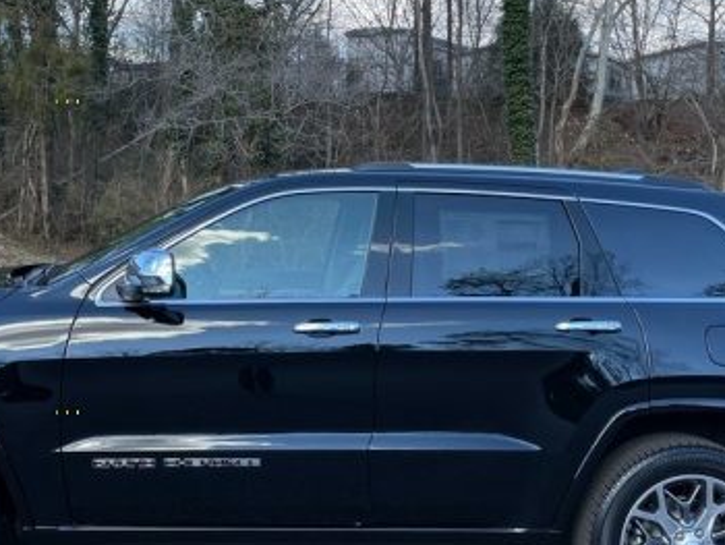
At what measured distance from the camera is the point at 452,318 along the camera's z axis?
4.04m

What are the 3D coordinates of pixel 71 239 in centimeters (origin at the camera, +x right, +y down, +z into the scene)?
(-691, -78, 2357)

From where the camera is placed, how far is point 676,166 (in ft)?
98.0

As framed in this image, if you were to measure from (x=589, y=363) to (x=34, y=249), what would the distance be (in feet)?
63.0

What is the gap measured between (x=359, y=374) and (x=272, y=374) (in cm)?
34

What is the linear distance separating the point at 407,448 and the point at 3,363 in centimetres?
160

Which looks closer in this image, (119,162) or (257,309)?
(257,309)

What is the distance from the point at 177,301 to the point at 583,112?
31.9 meters

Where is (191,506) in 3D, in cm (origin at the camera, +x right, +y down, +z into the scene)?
(-66, 90, 396)

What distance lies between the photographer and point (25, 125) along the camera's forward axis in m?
22.8

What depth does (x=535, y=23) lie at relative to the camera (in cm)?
3365

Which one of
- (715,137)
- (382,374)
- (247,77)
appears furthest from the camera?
(715,137)

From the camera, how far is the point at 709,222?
14.2 ft

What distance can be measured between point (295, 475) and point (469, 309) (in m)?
0.94

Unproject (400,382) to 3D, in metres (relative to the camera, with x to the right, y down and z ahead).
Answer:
(0.15, 0.42, 3.99)

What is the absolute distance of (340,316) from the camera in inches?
158

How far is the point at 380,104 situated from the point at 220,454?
2847 centimetres

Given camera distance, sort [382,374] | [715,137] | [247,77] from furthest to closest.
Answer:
[715,137]
[247,77]
[382,374]

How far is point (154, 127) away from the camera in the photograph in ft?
69.9

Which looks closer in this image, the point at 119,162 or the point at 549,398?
the point at 549,398

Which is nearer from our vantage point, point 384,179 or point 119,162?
point 384,179

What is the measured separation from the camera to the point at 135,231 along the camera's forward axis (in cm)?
436

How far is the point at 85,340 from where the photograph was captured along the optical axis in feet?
12.8
